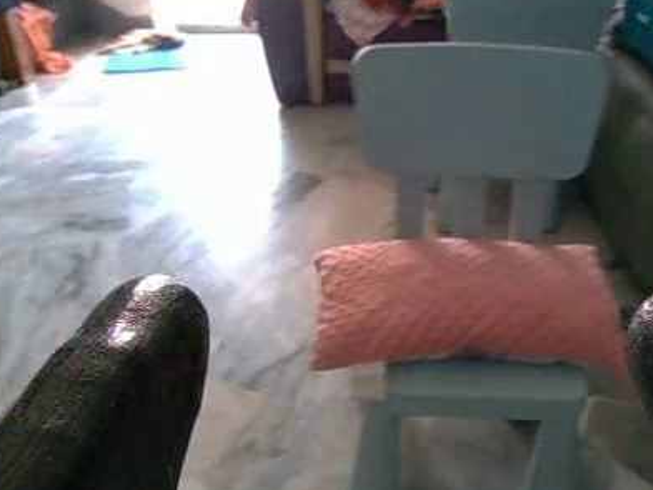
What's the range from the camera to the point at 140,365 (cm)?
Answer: 7.9 cm.
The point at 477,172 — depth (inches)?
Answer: 40.1 in.
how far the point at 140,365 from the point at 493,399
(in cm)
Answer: 84.7 cm.
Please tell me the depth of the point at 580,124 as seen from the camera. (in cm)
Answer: 97.7 cm.
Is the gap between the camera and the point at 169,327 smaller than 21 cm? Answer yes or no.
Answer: Yes.
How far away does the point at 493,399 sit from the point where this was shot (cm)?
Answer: 86.7 cm.
